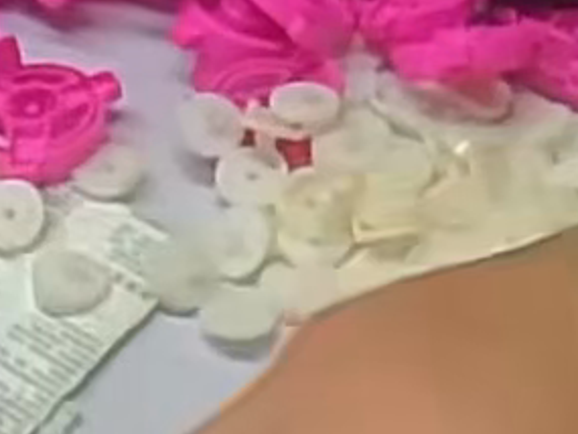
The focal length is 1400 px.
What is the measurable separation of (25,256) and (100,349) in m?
0.04

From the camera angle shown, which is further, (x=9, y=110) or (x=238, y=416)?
(x=9, y=110)

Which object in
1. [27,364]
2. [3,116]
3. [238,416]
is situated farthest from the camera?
[3,116]

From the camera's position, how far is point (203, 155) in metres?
0.47

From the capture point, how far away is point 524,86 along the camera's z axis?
0.50m

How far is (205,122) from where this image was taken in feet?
1.53

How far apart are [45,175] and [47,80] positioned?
4.0cm

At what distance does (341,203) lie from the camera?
17.50 inches

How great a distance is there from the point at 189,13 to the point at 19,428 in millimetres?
163

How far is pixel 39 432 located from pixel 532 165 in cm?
18.8

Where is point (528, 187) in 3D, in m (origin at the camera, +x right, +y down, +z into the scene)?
(0.077, -0.010, 0.455)

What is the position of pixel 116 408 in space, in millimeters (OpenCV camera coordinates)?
(-50, 56, 408)

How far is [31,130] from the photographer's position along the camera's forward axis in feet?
1.52

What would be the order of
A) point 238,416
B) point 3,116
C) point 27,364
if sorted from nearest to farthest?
point 238,416, point 27,364, point 3,116

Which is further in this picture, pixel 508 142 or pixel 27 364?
pixel 508 142

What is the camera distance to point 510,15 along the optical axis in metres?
0.51

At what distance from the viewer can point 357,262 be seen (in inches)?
17.10

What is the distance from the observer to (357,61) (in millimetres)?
508

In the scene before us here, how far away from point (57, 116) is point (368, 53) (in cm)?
11.7

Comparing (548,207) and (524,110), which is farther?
(524,110)

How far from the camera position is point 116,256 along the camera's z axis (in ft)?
1.46

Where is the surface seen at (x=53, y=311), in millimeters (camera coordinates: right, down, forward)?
(-72, 29, 428)

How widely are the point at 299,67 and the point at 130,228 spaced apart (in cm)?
8.3
